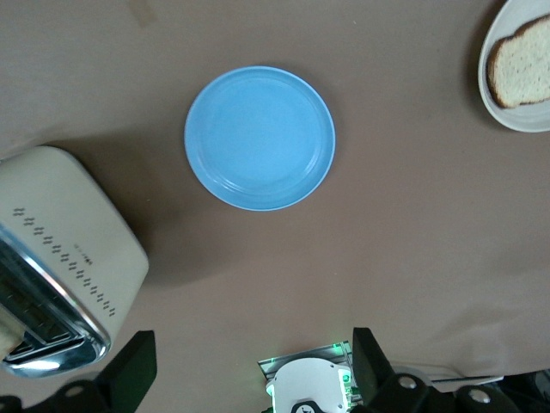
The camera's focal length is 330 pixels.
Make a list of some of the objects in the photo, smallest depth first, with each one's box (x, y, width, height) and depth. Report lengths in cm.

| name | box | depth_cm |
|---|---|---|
| white toaster | [0, 146, 148, 232] | 37.8 |
| bread slice | [487, 15, 63, 93] | 41.0 |
| blue plate | [185, 66, 150, 145] | 45.3 |

